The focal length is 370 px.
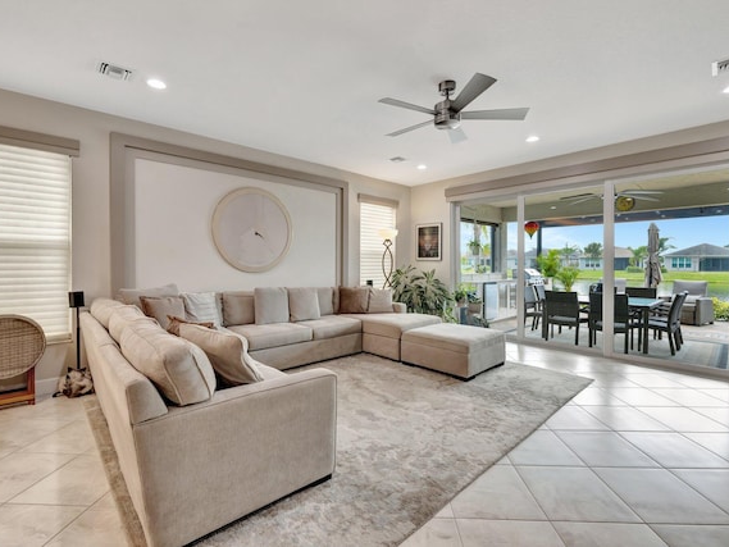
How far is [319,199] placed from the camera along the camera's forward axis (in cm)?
549

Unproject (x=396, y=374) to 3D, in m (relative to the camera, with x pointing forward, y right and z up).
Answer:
(3.93, 0.35, -1.09)

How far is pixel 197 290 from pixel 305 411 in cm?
300

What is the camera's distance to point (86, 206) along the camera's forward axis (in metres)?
3.58

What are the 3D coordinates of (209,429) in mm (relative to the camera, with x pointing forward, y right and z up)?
(1568, -658, -665)

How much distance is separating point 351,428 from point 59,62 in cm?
346

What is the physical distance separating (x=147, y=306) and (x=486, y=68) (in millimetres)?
3555

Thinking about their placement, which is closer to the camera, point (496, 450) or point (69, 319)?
point (496, 450)

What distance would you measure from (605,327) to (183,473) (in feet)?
16.5

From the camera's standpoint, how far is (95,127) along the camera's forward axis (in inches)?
142

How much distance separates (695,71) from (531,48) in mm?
1412

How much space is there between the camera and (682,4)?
6.64 ft

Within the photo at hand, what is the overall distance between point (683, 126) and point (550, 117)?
63.3 inches

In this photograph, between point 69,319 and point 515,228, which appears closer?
point 69,319

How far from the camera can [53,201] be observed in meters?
3.44

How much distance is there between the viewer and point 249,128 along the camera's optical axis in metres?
4.05

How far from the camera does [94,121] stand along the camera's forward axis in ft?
11.8

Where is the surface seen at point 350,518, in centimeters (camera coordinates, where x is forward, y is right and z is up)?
(173, -7, -116)

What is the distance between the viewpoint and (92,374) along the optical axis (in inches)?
125

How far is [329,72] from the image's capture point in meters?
2.82

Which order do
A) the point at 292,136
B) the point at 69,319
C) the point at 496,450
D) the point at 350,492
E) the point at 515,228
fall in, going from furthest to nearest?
1. the point at 515,228
2. the point at 292,136
3. the point at 69,319
4. the point at 496,450
5. the point at 350,492

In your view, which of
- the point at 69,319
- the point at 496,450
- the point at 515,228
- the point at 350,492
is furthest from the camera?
the point at 515,228

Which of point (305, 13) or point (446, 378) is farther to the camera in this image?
point (446, 378)
